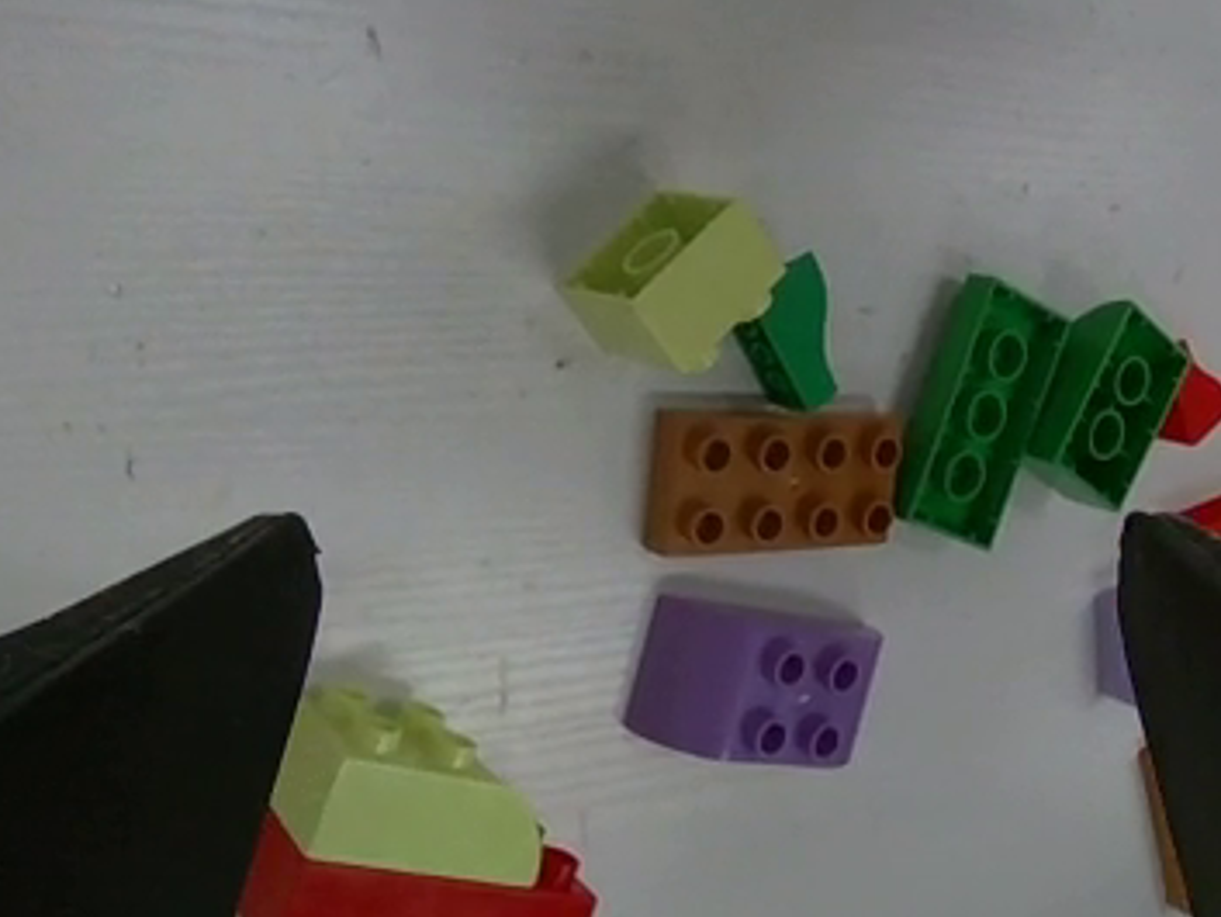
Is the purple brick seen at (738, 686) narrower than 5 cm or not?
yes
The purple brick seen at (738, 686) is fixed in place; which horizontal direction should the pale yellow-green brick seen at (378, 790) be shifted to reach it?
right
